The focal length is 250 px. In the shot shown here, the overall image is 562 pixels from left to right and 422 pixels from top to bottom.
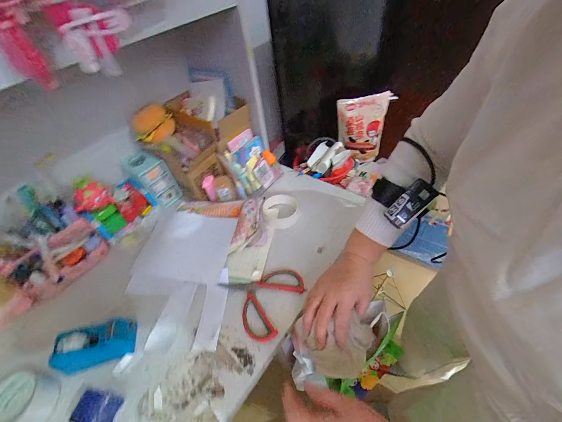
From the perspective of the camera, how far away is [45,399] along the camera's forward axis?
0.38 meters

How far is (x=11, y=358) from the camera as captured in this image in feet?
1.45

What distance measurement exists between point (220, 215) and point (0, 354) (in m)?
0.45

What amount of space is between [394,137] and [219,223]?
92.4 cm

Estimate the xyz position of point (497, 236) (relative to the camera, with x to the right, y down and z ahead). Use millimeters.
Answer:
(177, 21, 208)

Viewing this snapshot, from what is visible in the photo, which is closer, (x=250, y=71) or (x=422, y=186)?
(x=422, y=186)

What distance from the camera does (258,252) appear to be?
51.3 cm

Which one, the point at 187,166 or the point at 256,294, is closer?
the point at 256,294

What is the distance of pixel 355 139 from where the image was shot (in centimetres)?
88.7

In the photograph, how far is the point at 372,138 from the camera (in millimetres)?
900

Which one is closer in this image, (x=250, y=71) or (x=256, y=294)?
(x=256, y=294)

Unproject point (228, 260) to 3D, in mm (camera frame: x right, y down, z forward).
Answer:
(-104, 98, 503)

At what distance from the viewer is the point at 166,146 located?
22.05 inches

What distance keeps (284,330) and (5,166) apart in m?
0.58

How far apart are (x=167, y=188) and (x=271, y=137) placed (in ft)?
1.74

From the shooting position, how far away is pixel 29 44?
24.9 centimetres

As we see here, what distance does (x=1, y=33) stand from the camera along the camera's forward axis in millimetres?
236

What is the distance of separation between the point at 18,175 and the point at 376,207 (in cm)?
65.2

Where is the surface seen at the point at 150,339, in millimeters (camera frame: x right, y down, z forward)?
(-224, 219, 433)

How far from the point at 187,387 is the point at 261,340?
127 mm

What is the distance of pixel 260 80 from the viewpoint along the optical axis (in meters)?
0.77

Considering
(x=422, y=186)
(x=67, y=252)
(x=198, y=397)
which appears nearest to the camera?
(x=422, y=186)

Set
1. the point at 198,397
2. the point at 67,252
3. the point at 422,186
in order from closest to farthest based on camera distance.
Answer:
the point at 422,186 < the point at 198,397 < the point at 67,252
